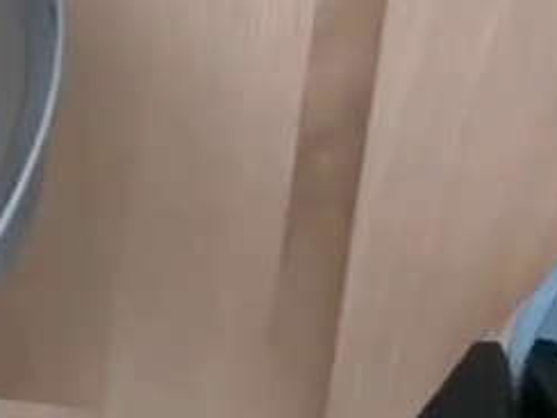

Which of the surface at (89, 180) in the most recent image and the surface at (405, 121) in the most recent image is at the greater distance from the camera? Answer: The surface at (89, 180) in the most recent image.
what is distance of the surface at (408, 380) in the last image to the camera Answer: 16.3 centimeters.
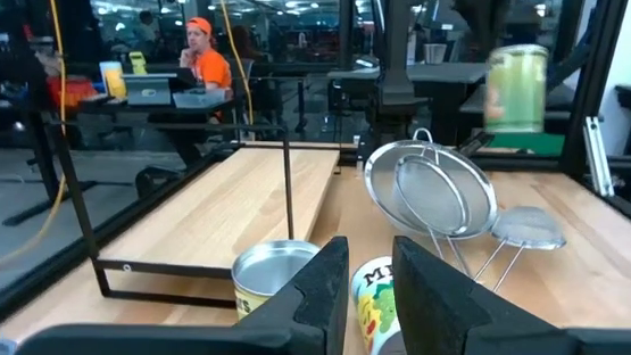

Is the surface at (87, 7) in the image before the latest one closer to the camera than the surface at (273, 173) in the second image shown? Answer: Yes.
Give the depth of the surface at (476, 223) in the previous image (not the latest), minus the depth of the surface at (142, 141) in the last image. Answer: -367.1 centimeters.
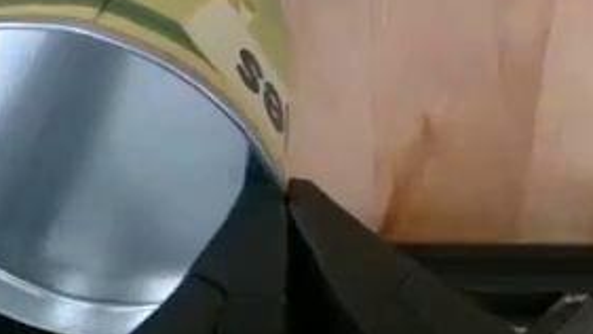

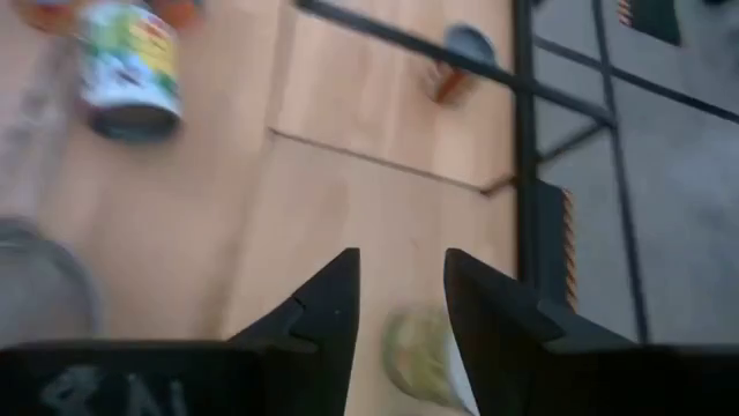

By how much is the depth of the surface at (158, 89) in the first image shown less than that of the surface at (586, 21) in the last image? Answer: 173.0 centimeters.
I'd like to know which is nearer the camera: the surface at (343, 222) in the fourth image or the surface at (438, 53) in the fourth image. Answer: The surface at (438, 53) in the fourth image.
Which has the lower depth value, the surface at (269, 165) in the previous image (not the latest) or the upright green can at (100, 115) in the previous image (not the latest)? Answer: The surface at (269, 165) in the previous image (not the latest).
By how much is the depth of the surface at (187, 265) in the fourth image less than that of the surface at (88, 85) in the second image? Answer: 183.1 centimeters.
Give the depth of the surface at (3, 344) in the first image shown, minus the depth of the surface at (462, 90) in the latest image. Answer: -17.4 centimeters.
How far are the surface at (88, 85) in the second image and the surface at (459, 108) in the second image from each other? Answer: 203.7 centimeters.
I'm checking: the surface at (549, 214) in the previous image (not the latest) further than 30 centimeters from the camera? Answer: No.
